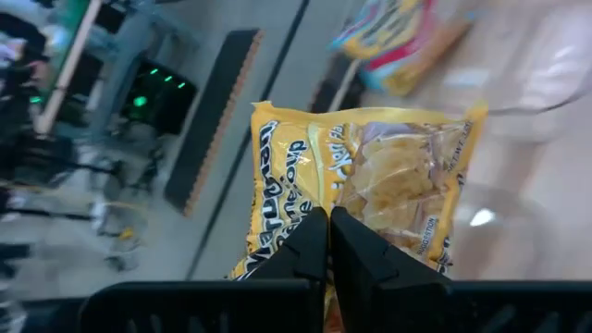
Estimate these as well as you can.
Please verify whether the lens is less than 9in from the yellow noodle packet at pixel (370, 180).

Yes

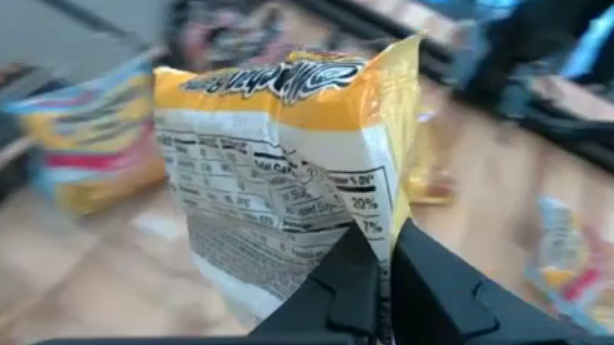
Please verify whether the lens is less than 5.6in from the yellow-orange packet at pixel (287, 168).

Yes

